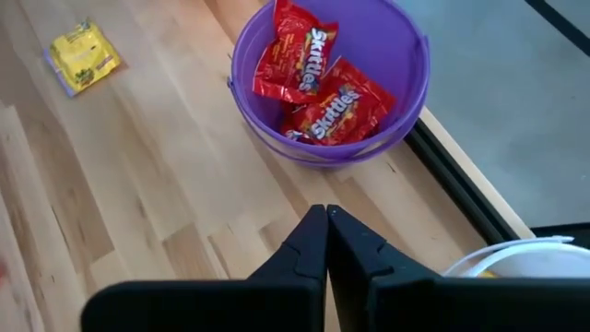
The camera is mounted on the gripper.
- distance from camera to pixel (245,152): 330 millimetres
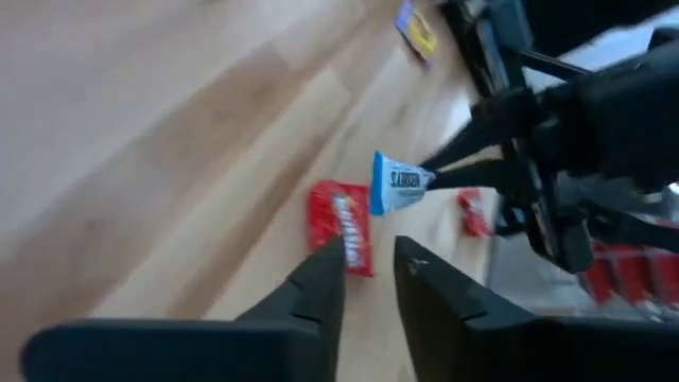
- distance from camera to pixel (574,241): 213 millimetres
